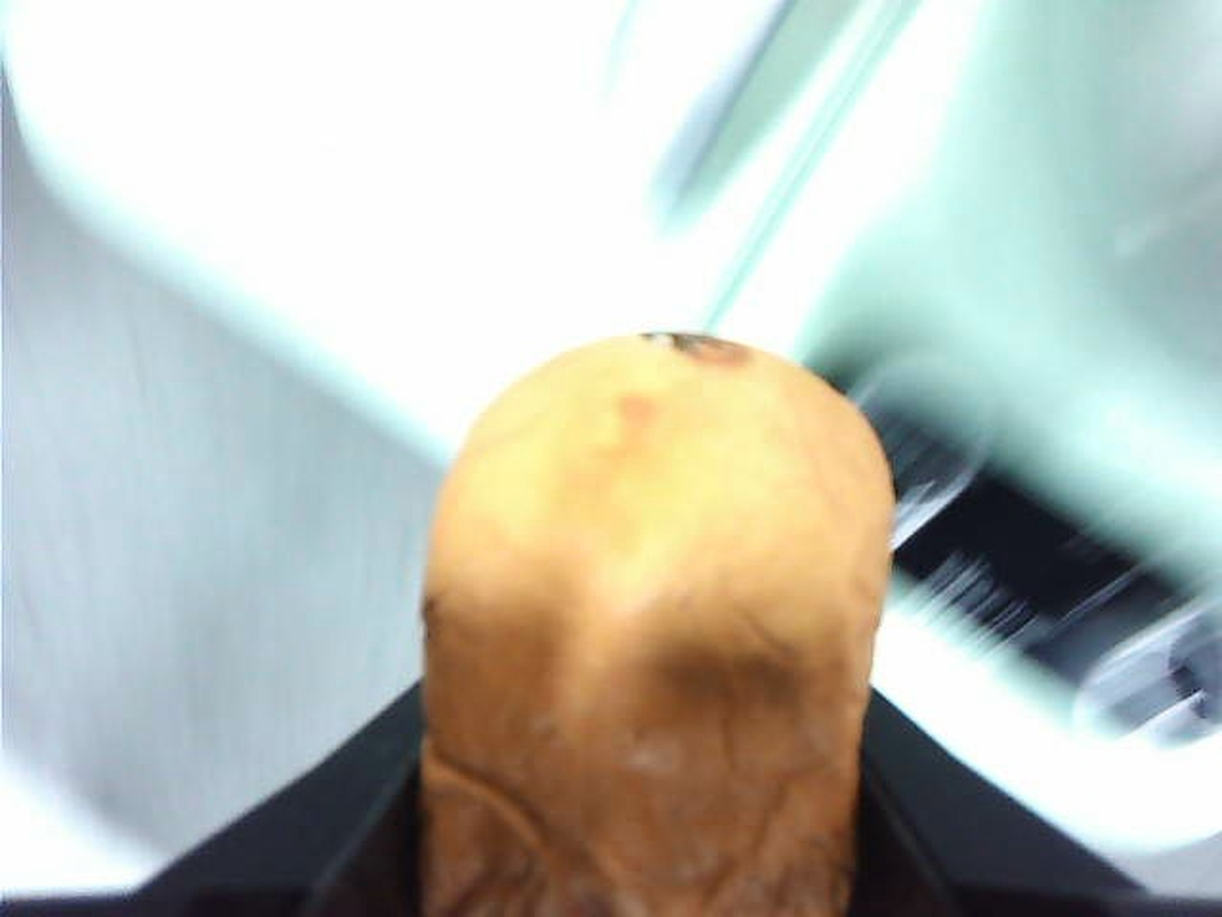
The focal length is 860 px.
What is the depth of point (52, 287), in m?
0.278
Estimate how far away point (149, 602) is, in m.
0.290
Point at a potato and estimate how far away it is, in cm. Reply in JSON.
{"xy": [653, 612], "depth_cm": 7.1}
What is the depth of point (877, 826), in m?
0.076
